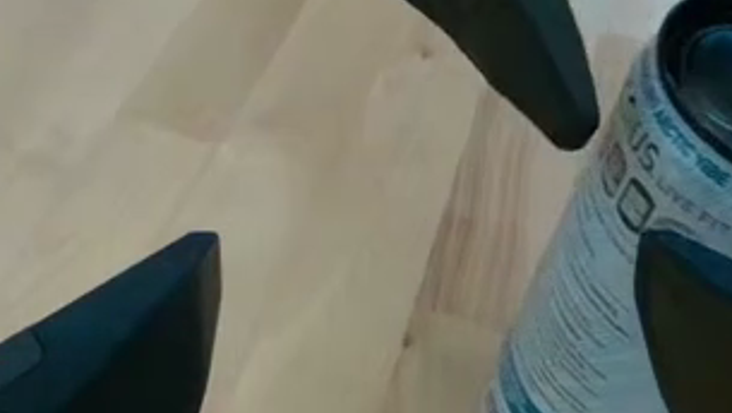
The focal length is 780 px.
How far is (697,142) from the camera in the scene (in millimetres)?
134

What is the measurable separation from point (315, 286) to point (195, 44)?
13.7 centimetres

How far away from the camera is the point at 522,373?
0.21 meters

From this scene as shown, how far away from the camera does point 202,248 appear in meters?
0.10

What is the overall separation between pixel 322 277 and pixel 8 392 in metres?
0.23

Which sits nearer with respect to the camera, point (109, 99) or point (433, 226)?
point (433, 226)

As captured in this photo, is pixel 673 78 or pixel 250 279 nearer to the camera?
pixel 673 78

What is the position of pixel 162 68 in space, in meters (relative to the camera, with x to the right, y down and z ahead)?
(-0.092, -0.062, 0.342)

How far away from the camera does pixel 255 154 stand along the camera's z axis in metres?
0.32

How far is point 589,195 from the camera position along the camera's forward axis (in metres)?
0.17

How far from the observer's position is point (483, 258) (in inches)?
11.83

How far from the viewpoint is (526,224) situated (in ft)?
1.02

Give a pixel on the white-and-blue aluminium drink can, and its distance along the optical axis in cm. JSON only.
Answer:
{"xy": [589, 318], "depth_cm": 17.8}

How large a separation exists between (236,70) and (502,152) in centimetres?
12.3

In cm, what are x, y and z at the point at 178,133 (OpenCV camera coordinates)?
(-7.8, -3.1, 32.2)

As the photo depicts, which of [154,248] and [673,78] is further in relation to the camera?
[154,248]

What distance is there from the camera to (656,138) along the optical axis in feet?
0.47
